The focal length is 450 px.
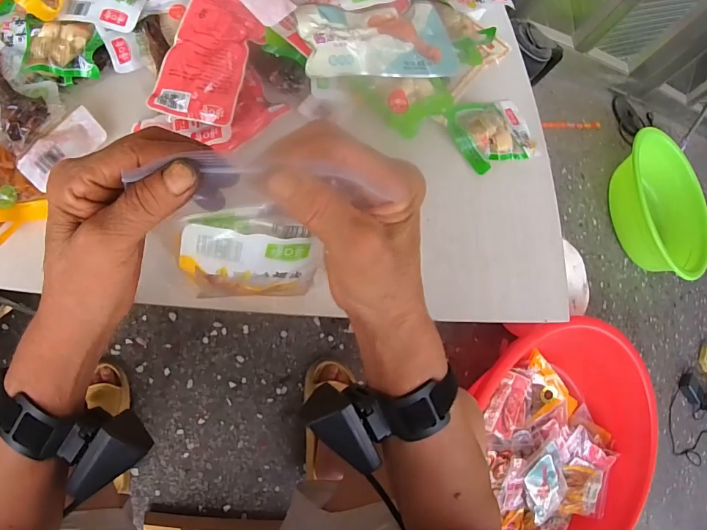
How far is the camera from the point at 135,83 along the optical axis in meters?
0.355

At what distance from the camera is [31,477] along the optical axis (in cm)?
19.3

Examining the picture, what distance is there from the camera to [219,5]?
13.67 inches

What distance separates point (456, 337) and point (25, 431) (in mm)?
862

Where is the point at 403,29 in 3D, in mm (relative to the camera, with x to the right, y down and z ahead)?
(55, -215, 374)

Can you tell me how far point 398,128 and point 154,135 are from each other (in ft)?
0.879

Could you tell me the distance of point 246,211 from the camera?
0.797ft

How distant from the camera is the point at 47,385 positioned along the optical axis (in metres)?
0.195

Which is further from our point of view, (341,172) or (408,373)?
(408,373)

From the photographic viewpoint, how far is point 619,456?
94.0 cm

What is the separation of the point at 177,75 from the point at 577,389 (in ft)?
3.384

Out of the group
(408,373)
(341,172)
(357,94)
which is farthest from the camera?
(357,94)

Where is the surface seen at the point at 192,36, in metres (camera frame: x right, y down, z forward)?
(-0.135, -0.204, 0.340)

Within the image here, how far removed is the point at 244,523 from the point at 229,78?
752mm

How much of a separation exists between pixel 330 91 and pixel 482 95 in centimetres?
19.6

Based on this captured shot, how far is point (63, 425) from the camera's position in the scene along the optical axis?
207 millimetres

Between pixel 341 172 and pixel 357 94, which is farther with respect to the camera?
pixel 357 94

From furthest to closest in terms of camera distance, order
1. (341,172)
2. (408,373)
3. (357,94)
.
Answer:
(357,94), (408,373), (341,172)

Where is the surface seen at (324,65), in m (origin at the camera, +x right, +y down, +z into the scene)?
(-0.020, -0.167, 0.350)

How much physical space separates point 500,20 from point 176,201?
563 millimetres

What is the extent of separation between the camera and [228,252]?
0.795 feet

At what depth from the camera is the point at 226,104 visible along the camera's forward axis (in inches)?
13.78
